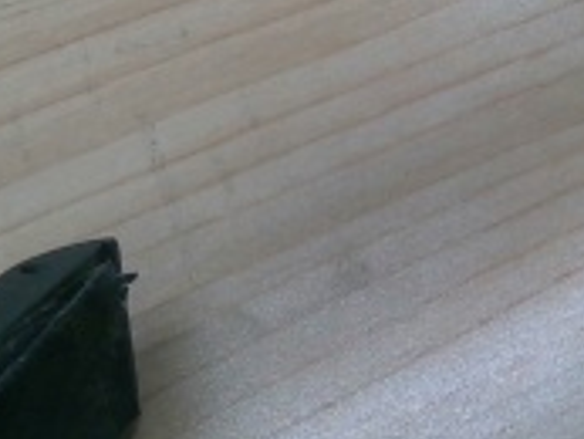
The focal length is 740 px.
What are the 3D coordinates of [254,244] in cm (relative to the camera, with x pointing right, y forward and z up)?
(-0.5, 11.0, -0.4)

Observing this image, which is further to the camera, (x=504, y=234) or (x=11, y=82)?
(x=11, y=82)

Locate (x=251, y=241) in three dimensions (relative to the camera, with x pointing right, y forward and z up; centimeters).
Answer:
(-0.6, 11.0, -0.3)

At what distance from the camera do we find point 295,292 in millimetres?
105

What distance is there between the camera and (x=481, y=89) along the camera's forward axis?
117 millimetres

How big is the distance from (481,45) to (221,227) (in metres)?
0.053

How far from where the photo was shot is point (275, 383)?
0.100 meters

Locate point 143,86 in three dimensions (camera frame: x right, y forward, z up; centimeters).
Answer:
(-2.4, 12.6, 2.2)

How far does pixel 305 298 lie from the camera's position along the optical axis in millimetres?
105

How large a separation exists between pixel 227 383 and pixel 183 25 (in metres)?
0.064

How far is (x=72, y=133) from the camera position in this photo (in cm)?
12.4

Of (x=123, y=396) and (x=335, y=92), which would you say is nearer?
(x=123, y=396)

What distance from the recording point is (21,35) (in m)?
0.135

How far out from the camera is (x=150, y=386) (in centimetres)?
10.2

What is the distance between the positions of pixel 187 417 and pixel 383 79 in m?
0.061

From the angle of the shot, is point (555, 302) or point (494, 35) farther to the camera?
point (494, 35)

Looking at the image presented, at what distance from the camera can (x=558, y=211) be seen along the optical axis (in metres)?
0.105

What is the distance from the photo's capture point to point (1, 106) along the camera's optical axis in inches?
5.05

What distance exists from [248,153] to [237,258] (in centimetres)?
1.8

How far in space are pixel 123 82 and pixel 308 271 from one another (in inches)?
1.87

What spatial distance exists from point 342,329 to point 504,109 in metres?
0.044
